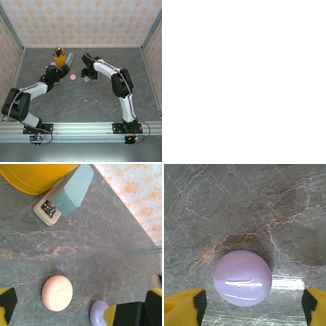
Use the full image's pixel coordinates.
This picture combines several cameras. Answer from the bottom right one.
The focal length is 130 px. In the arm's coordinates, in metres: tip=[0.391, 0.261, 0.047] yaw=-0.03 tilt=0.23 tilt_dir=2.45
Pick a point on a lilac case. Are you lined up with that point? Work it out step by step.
Lilac case: at (242, 278)
Going straight down, the gripper lands at: (255, 286)
Error right in the picture ≈ -0.010 m
Error up in the picture ≈ 0.006 m
Picture right, in the arm's axes = (cos(yaw), sin(yaw)) = (cos(-0.03), sin(-0.03)) = (1.000, -0.030)
Picture up, in the arm's axes = (-sin(yaw), cos(yaw)) = (0.030, 1.000)
Move = error right × picture right + error up × picture up = -0.010 × (1.000, -0.030) + 0.006 × (0.030, 1.000) = (-0.010, 0.006) m
Target = tip + move = (0.391, 0.261) + (-0.010, 0.006) = (0.381, 0.267) m
Length of the move = √((-0.010)² + 0.006²) = 0.012 m
Lined up (within 0.02 m)? 0.012 < 0.02, so yes
